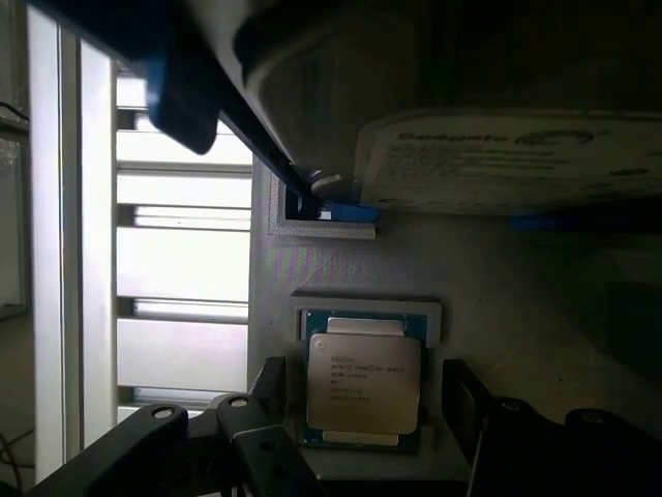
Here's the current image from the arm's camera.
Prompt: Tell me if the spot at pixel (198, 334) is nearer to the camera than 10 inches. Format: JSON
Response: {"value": true}

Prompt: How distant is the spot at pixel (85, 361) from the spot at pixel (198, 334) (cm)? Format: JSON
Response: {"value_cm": 5.4}

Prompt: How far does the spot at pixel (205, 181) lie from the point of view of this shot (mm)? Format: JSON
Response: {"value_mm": 170}

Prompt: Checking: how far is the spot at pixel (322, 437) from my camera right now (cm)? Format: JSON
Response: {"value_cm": 15.7}

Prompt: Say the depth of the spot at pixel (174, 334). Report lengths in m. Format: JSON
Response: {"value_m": 0.176}

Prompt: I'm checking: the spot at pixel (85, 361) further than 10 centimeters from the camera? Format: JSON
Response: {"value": true}

